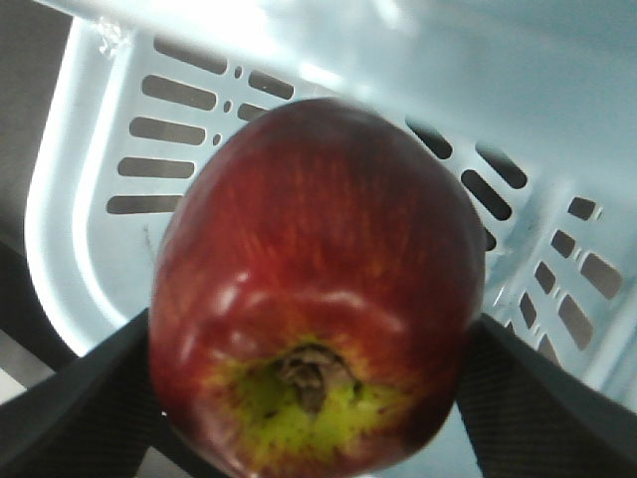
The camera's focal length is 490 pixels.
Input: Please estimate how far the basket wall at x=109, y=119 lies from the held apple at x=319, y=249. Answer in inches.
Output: Close to 5.2 in.
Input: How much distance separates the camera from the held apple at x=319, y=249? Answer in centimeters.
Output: 8.6 cm from the camera.
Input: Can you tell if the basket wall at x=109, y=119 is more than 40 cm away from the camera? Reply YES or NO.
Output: NO
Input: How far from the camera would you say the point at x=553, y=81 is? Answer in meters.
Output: Roughly 0.068 m from the viewpoint.
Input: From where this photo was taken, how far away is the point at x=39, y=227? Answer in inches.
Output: Estimated at 7.2 in.
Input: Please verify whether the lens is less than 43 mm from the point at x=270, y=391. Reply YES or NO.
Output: NO
